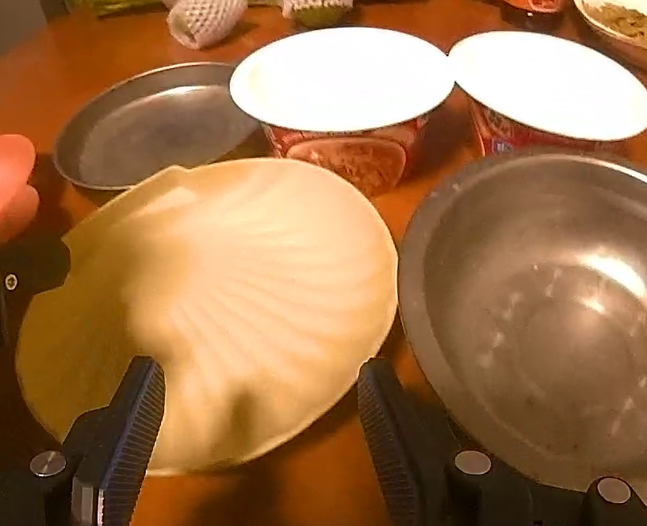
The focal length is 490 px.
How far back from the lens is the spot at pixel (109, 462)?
roughly 74 mm

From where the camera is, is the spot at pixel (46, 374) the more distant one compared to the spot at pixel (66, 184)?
no

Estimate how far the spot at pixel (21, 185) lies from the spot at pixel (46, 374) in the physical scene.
roughly 125 mm

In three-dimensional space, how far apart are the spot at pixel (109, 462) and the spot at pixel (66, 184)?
roughly 248 mm

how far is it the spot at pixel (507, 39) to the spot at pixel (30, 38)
roughly 573 mm

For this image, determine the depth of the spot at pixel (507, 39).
roughly 243 mm

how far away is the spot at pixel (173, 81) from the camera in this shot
roughly 321 mm

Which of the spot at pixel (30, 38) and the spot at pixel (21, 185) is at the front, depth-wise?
the spot at pixel (21, 185)

